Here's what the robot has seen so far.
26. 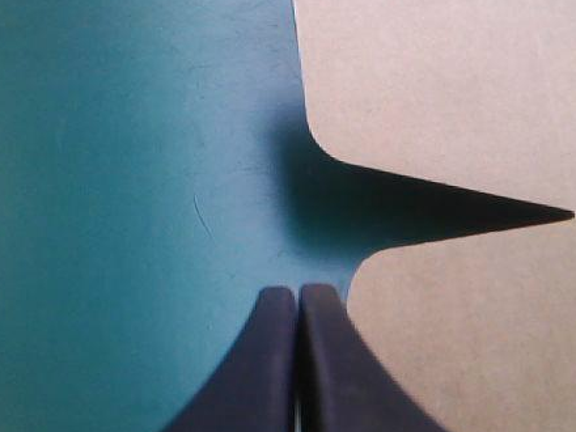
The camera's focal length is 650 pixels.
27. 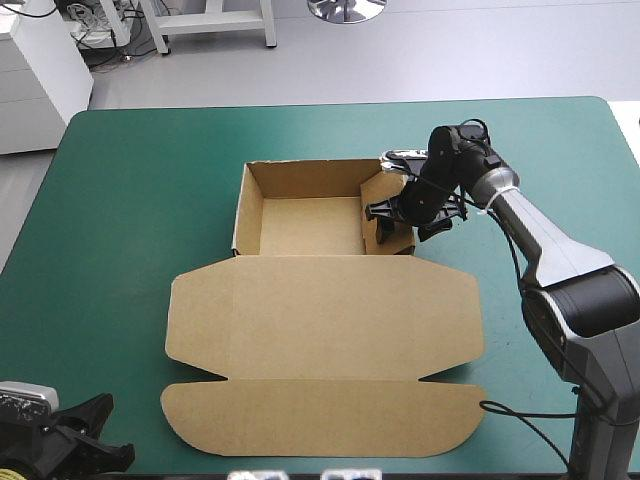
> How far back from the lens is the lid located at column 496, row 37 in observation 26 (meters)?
0.257
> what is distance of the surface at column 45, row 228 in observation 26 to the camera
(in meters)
0.282
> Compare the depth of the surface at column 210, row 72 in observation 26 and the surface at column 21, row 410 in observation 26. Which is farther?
surface at column 210, row 72 in observation 26
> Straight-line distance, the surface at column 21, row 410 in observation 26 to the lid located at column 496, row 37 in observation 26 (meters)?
0.233
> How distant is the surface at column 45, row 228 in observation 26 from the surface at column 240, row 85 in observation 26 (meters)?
0.114
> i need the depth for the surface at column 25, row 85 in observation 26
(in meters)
0.313
